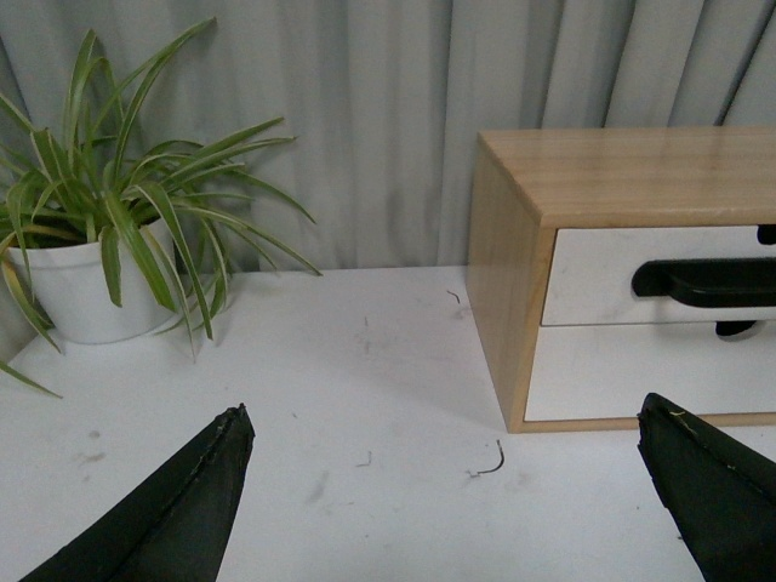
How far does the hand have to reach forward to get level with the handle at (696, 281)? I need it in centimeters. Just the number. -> 21.3
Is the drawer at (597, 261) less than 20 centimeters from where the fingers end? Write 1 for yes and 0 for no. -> 0
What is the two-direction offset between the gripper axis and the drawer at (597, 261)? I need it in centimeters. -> right: 13.8 / down: 7.8
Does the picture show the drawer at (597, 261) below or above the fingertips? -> above
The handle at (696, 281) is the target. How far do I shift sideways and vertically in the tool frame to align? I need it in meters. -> right: 0.203 / down: 0.086
